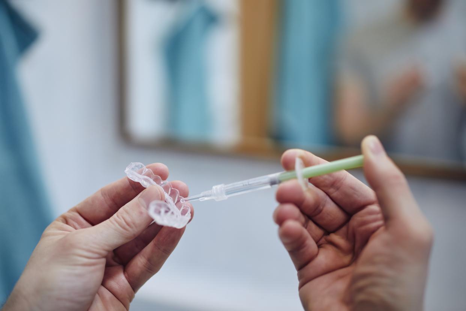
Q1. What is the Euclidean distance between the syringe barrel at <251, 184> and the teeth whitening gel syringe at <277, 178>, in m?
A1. 0.019 m

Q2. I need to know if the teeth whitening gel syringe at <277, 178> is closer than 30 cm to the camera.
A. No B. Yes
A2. A. No

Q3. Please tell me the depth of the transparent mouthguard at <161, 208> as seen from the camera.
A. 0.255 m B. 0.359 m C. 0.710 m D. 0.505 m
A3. B. 0.359 m

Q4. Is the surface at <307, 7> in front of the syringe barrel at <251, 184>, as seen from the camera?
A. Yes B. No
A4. B. No

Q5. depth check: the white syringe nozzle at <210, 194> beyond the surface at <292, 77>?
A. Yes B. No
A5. B. No

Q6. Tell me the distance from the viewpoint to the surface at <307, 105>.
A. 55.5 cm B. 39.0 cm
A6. A. 55.5 cm

